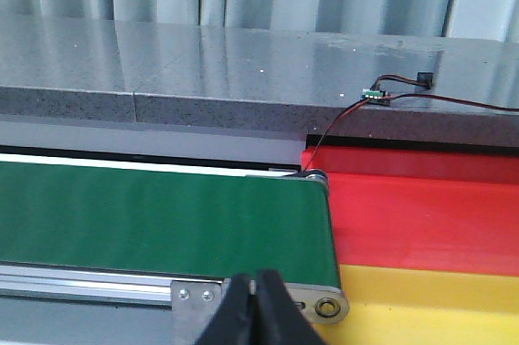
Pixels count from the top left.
If we only count the gripper's forward direction, how far is the yellow tray at (445,341) from the fingertips in mm?
178 mm.
If we only count the gripper's forward direction, how far is the red tray at (438,214) from the fingertips in mm?
367 mm.
Estimate how far the red tray at (438,214) sits to the left or right of the gripper tips. (in mm)
Right by 204 mm.
Find the left/right offset of the yellow tray at (445,341) relative to the tips of the gripper. (in mm)
Right by 141 mm.
